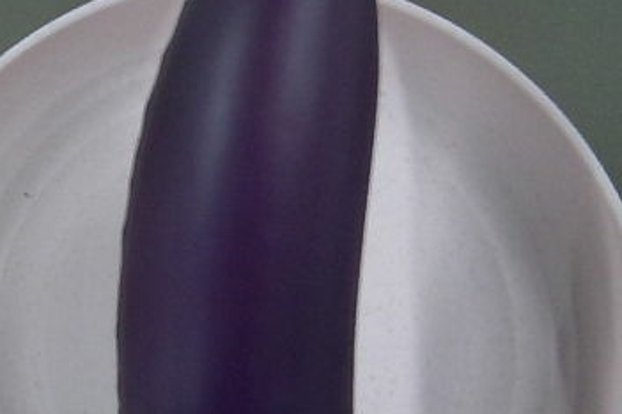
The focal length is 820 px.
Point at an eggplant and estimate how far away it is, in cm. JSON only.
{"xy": [245, 214], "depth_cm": 17.4}
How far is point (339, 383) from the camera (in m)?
0.18
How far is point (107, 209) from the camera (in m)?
0.24
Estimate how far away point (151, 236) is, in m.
0.18
